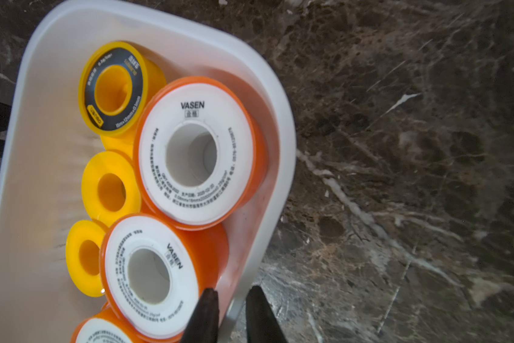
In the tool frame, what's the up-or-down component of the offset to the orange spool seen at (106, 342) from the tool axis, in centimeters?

5.7cm down relative to the gripper axis.

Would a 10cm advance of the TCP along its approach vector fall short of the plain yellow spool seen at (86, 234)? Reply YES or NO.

NO

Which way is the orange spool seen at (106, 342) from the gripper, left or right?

Left, as far as I can tell.

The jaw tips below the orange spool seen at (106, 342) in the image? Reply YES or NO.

NO.

